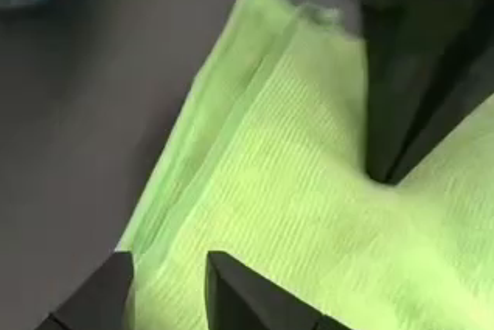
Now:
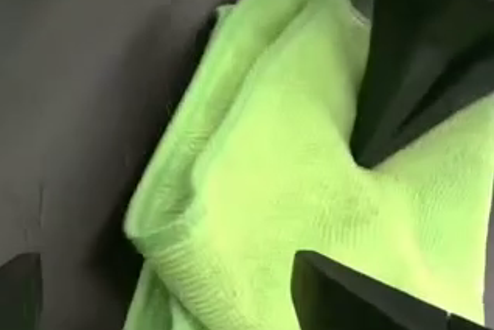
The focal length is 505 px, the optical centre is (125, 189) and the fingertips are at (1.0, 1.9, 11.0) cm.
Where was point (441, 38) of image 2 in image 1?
[419, 43]
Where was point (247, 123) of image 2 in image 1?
[224, 171]
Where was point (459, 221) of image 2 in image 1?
out of view
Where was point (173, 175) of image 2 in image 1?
[147, 239]
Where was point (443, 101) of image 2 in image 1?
[448, 106]
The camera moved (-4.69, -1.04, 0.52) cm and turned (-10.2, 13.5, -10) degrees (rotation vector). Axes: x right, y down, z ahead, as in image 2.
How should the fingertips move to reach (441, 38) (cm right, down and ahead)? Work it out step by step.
Same point in image 1: (419, 43)
Lens distortion: small
Without the rotation = (419, 43) rotated by (10.2, -13.5, 10) degrees = (315, 4)
Disparity in x = 315 − 441 = -126 px
Pixels from centre = 315 − 125 = 190 px
Depth = (focal length × move right − pixels from centre × move ahead) / disparity = (505 × (-4.69) − 190 × 0.52) / (-126) = (-2368.45 − 98.8) / (-126) = -2467.25 / (-126) = 19.6 cm
Right of the camera ≈ 12.5 cm
Down from the camera ≈ -6.0 cm
From the fingertips = (right, down, depth) − fingertips = (12.5, -6.0, 19.6) − (1.0, 1.9, 11.0) = (11.5, -7.9, 8.6) cm
If I closed now, would that point be between the fingertips? no
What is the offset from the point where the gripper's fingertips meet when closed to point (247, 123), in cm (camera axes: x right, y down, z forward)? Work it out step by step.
Same point in image 1: (224, 171)
Lens distortion: small
Without the rotation = (224, 171) rotated by (10.2, -13.5, 10) degrees = (114, 88)
Disparity in x = 114 − 247 = -133 px
Pixels from centre = 114 − 125 = -11 px
Depth = (focal length × move right − pixels from centre × move ahead) / disparity = (505 × (-4.69) − (-11) × 0.52) / (-133) = (-2368.45 − (-5.72)) / (-133) = -2362.73 / (-133) = 17.8 cm
Right of the camera = (x − centre x) × depth / focal length = (247 − 125) × 17.8 / 505 = 4.3 cm
Down from the camera = (y − centre y) × depth / focal length = (123 − 189) × 17.8 / 505 = -2.3 cm
From the fingertips = (right, down, depth) − fingertips = (4.3, -2.3, 17.8) − (1.0, 1.9, 11.0) = (3.3, -4.2, 6.8) cm
If I closed now, would that point be between the fingertips? no
